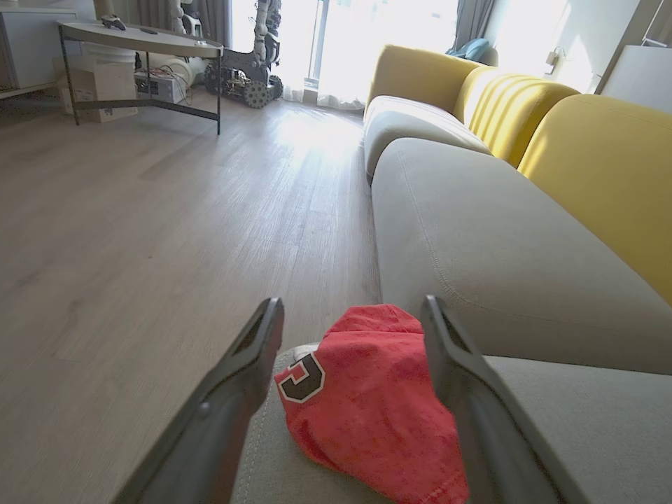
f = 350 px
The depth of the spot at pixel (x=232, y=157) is 1.89 metres.
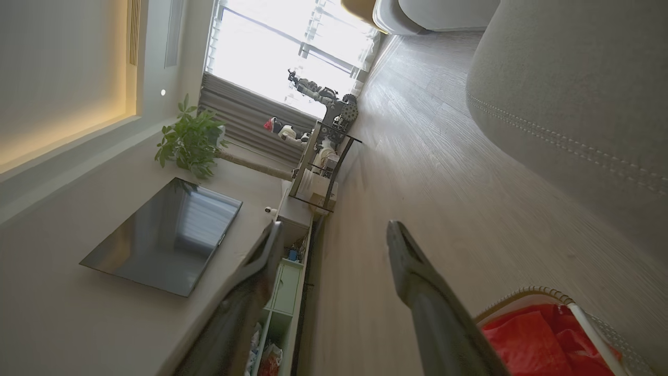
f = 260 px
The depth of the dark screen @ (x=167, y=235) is 2.25 metres.
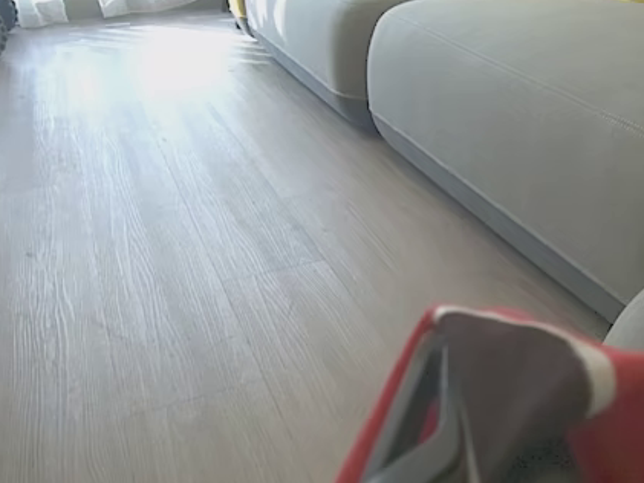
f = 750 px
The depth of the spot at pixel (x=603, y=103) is 0.96 metres.
